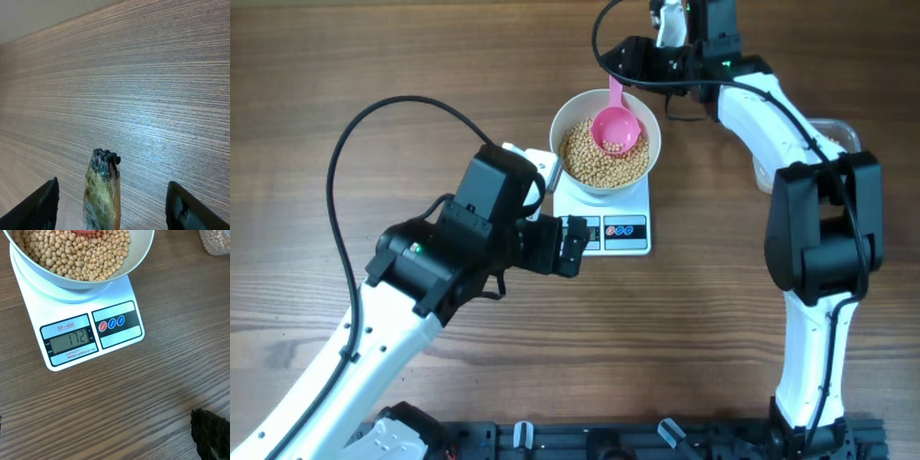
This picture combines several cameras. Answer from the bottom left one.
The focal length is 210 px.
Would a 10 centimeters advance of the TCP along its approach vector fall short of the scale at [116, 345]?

Yep

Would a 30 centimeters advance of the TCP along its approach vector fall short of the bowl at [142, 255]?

Nope

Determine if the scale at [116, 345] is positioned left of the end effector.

Nope

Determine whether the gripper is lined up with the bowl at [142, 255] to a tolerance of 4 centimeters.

Nope

